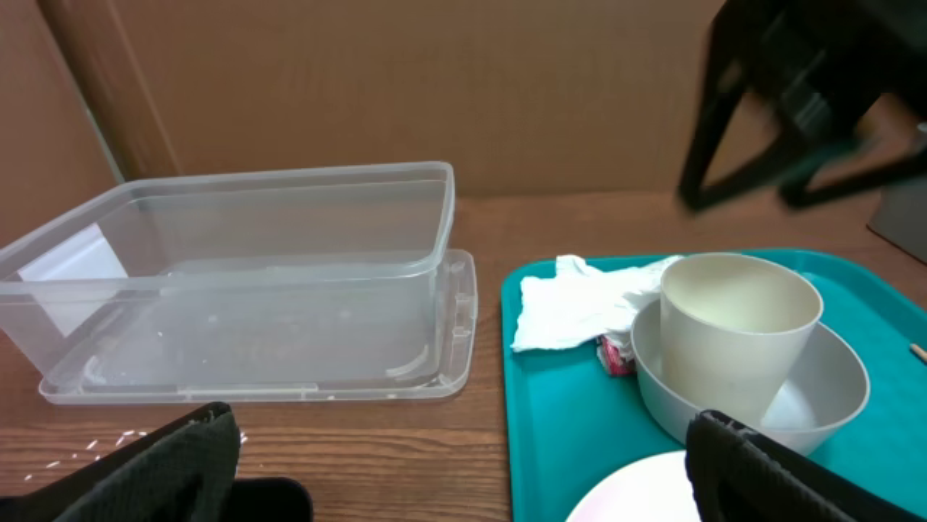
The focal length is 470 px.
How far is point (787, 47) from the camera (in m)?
0.156
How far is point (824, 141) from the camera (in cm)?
15.2
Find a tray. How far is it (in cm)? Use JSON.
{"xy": [584, 429], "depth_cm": 28.8}
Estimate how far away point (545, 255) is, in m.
0.472
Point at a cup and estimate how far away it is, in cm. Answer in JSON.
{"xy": [742, 309], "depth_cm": 26.7}
